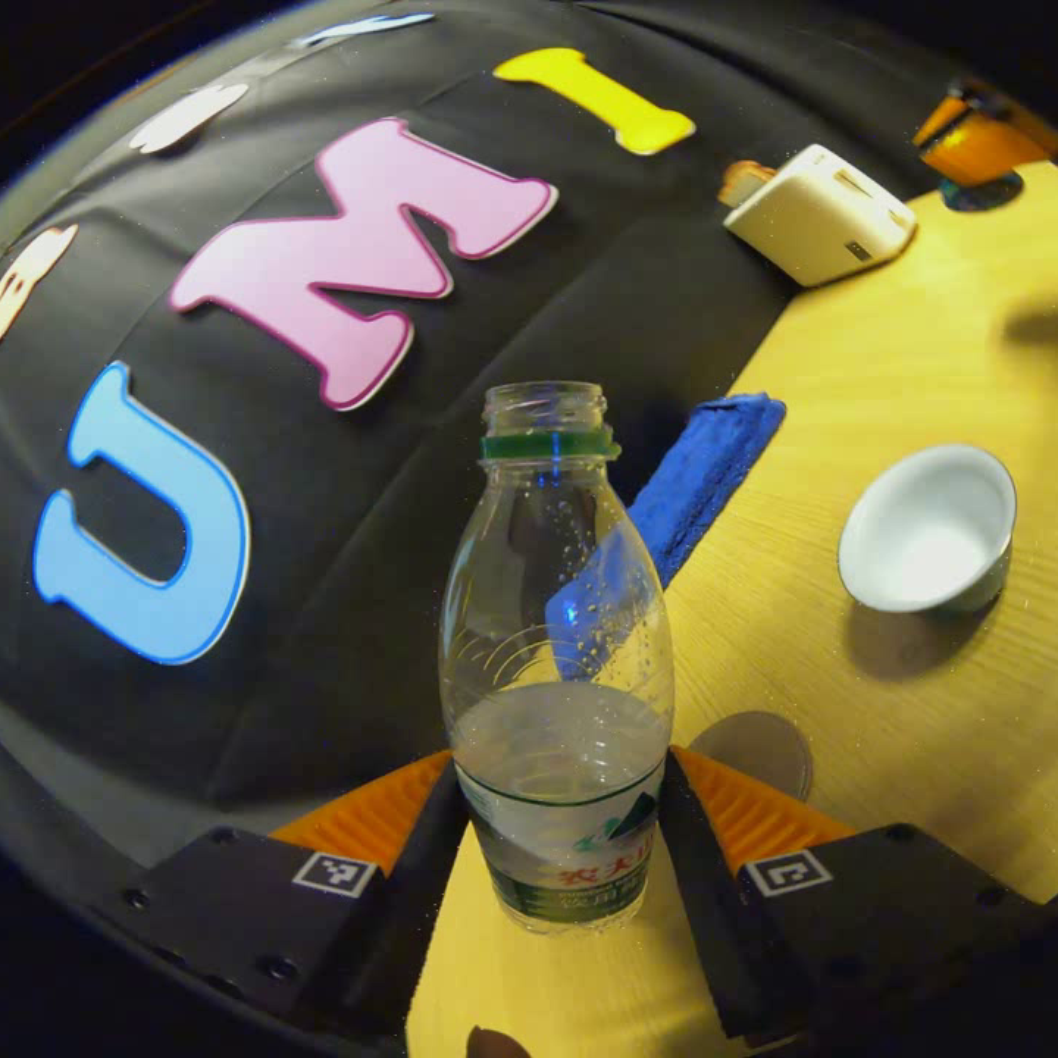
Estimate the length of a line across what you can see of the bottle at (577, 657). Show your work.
Real size ≈ 5.3 cm
Edges: (440, 657), (670, 657)
Size in the image = 670 − 440 = 230 px
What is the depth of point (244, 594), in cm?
43.6
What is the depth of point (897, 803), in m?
0.12
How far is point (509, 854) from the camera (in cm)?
10.5
